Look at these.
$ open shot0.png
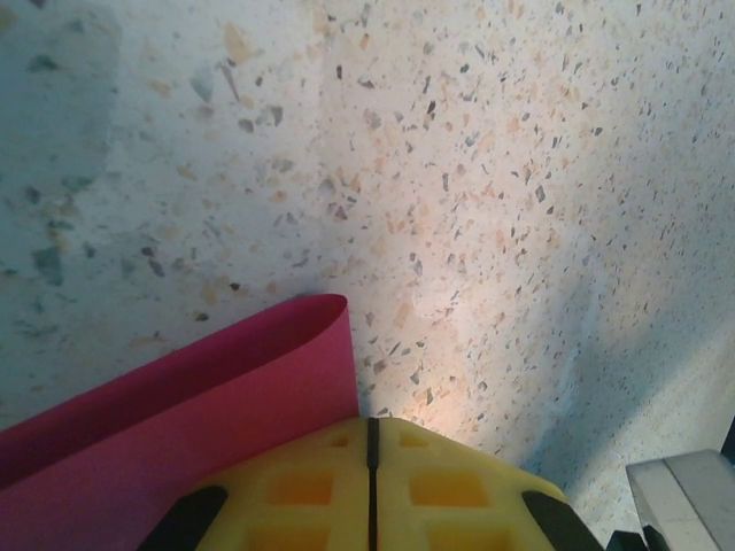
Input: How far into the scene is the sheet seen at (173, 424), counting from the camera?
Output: Close to 6.2 cm.
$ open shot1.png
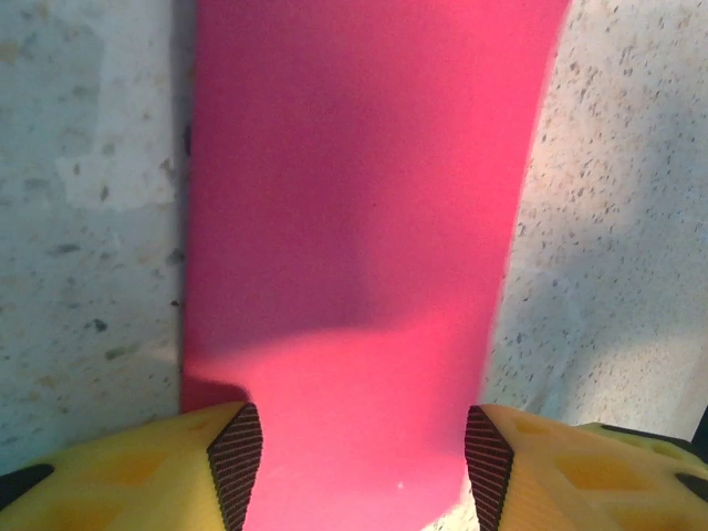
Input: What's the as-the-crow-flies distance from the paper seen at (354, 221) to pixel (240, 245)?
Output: It's about 2.5 cm.
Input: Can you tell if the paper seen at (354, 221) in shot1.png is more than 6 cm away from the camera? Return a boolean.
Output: true
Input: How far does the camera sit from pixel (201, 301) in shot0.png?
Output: 6.3 cm or so.
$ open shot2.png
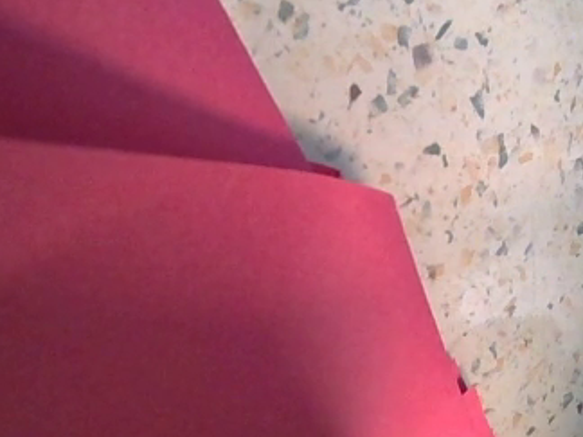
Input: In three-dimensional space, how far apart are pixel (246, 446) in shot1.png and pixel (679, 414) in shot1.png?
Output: I get 52.5 cm.
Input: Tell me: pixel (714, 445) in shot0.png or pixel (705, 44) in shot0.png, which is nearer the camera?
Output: It's pixel (705, 44) in shot0.png.
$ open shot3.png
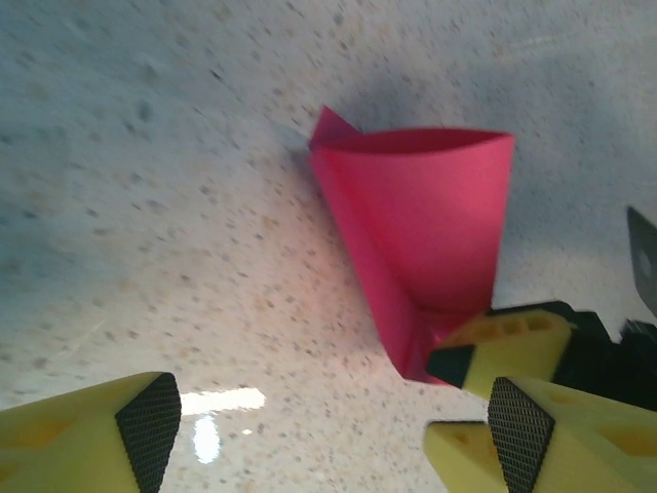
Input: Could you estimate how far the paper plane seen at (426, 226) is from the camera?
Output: It's roughly 15.9 cm from the lens.
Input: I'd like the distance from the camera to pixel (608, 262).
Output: The depth is 39.3 cm.
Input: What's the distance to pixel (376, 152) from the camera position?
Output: It's roughly 14.3 cm from the lens.
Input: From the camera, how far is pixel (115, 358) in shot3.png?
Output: It's about 12.3 cm away.
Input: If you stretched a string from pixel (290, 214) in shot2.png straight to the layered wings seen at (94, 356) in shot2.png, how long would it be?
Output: About 2.4 cm apart.
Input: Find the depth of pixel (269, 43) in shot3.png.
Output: The depth is 14.0 cm.
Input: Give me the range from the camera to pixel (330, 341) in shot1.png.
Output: It's 9.7 cm away.
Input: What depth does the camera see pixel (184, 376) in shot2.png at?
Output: Approximately 6.9 cm.
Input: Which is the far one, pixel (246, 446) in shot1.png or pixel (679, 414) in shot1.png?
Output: The farther one is pixel (679, 414) in shot1.png.
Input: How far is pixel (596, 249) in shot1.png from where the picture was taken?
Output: 18.2 cm or so.
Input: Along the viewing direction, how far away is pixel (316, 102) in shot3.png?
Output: Around 15.6 cm.
